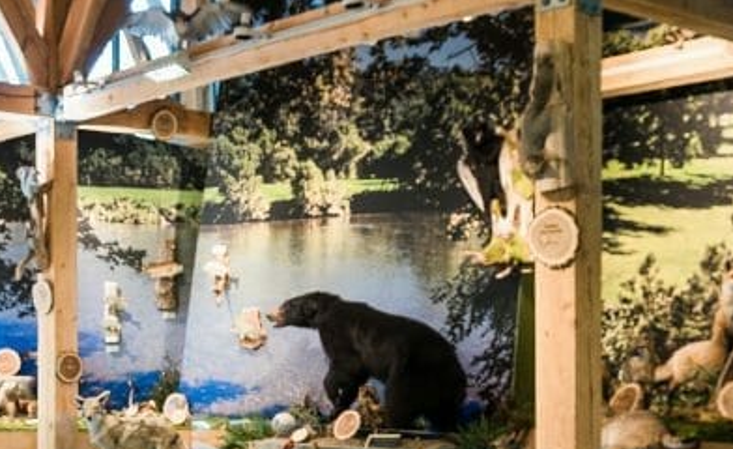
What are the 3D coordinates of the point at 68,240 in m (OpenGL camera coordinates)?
(-2.14, -0.11, -9.27)

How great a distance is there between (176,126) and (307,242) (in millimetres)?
1792

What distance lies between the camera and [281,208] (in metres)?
9.27

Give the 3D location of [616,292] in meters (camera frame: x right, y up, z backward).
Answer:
(1.47, -0.40, -7.78)

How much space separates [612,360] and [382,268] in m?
1.71

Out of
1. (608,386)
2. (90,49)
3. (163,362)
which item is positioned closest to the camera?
(608,386)

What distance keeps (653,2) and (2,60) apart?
9175 mm

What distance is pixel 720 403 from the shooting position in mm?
7059

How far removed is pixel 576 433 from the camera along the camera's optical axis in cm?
536

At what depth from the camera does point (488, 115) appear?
824 cm

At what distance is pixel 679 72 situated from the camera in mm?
7441

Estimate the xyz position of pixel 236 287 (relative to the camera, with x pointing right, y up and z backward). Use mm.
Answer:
(-949, -457, -9482)

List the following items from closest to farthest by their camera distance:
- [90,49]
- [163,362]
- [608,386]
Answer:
[608,386] → [90,49] → [163,362]

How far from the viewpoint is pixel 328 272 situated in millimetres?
8974

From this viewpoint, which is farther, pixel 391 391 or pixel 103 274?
pixel 103 274

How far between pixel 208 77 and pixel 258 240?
1.53 m

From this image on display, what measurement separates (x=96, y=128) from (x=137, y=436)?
233 cm

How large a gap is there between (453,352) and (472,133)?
54.5 inches

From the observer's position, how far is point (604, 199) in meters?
7.85

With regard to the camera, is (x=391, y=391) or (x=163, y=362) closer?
(x=391, y=391)

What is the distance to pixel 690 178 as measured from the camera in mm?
7550

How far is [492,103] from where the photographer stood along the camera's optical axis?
27.0ft

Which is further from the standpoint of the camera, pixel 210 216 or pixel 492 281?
pixel 210 216
